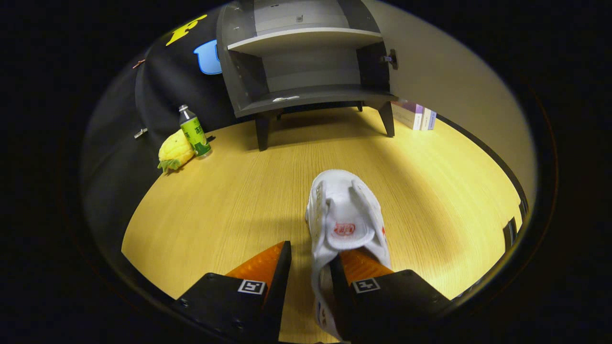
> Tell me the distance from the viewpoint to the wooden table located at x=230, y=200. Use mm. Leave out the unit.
243
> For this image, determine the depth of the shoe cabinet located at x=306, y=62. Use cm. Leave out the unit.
38.1
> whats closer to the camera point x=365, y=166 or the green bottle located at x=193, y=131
point x=365, y=166
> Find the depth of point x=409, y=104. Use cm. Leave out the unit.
35.0
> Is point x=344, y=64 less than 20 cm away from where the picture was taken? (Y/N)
N
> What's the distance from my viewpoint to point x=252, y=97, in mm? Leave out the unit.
329
